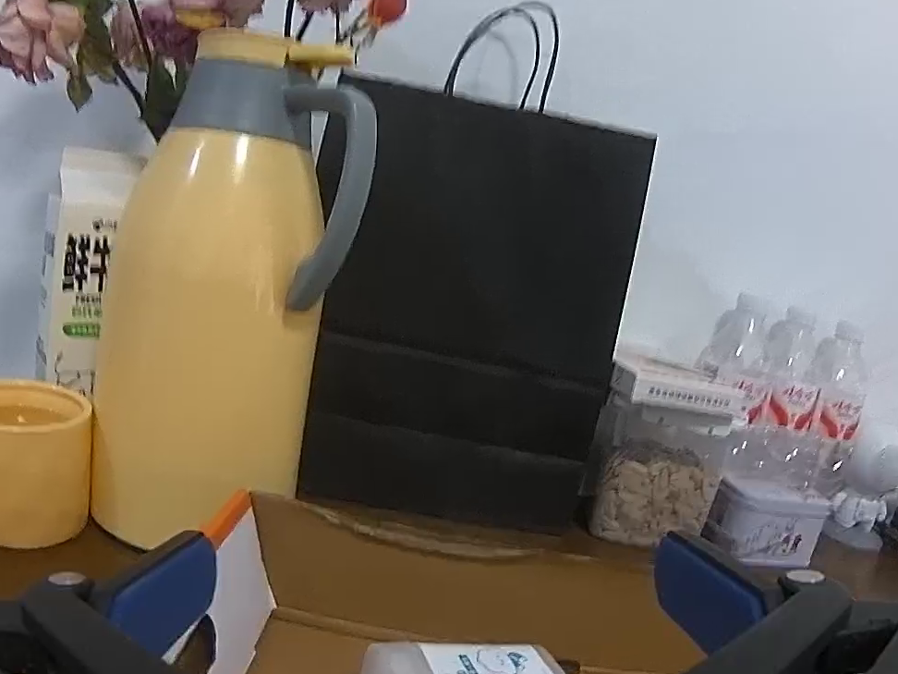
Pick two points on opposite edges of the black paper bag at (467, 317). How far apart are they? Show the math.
True size ~ 32.3 cm
Endpoints: (437, 515), (500, 106)
Size in the image = sqrt((500 - 437)**2 + (515 - 106)**2) = 414 px
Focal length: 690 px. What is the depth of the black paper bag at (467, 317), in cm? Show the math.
Distance = focal length * true size / size in the image = 690 * 32.3 / 414 = 53.8 cm
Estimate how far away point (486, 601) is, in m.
0.347
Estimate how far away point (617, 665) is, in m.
0.354
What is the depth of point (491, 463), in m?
0.538
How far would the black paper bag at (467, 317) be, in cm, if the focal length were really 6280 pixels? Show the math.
Distance = focal length * true size / size in the image = 6280 * 32.3 / 414 = 490.0 cm
